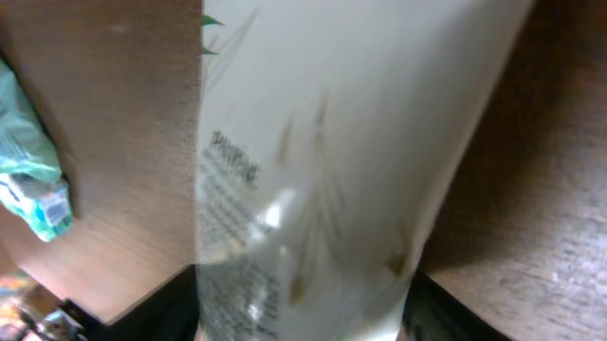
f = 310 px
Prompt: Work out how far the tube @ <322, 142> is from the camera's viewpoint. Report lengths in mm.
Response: 66

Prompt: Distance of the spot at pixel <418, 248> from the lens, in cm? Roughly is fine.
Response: 9

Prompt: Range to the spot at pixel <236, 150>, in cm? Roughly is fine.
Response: 7

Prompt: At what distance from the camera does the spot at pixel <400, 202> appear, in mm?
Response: 71

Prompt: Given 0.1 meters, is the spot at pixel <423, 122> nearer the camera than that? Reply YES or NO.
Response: YES

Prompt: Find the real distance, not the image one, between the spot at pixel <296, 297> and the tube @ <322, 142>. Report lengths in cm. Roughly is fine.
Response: 4

